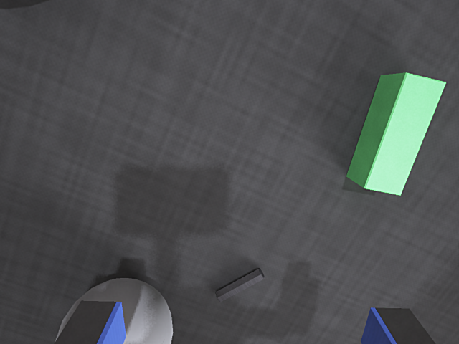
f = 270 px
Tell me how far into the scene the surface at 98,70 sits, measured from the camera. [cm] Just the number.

15.8

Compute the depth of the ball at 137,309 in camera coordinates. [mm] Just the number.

154

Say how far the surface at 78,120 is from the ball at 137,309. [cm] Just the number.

11.7

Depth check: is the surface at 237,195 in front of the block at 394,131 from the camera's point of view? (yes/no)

No

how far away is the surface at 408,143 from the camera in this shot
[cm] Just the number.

15.2

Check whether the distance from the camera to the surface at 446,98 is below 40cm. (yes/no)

Yes

